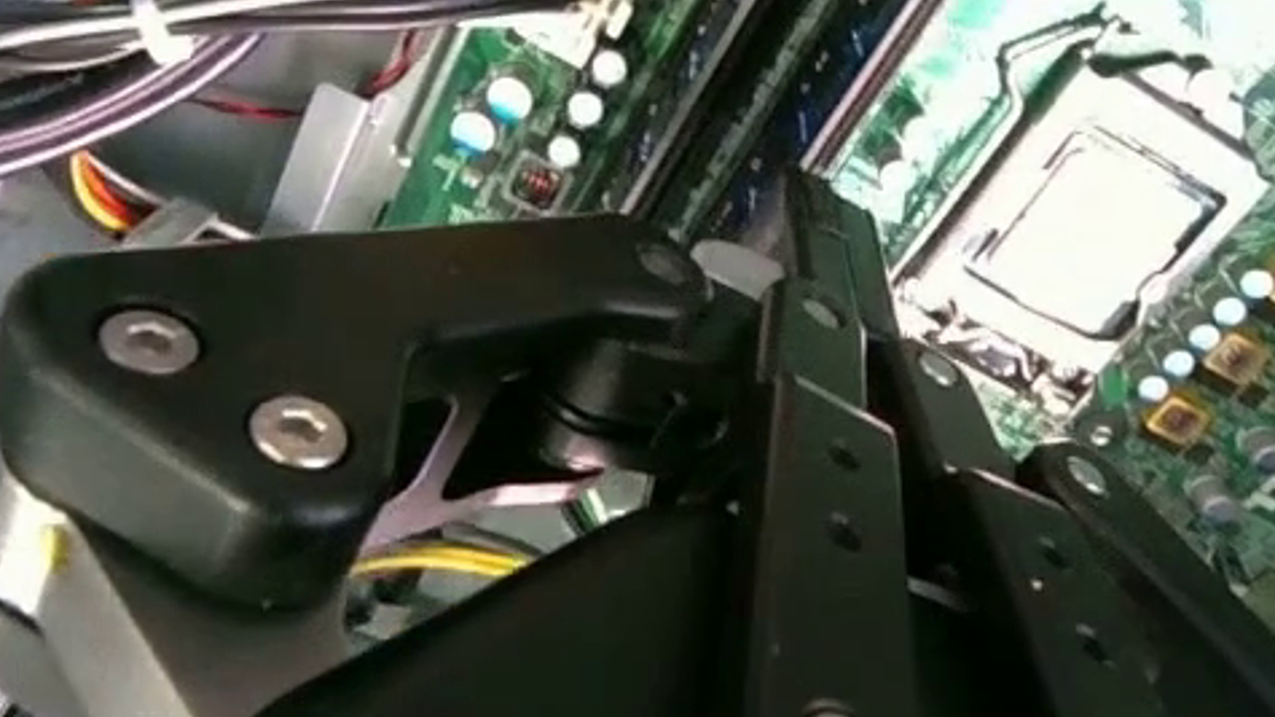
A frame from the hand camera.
### depth of the processor socket @ <1112, 194>
Measure in centimeters. A rough figure will do.
20

### need width of the processor socket @ <1112, 194>
Measure in centimeters. A rough figure will do.
6

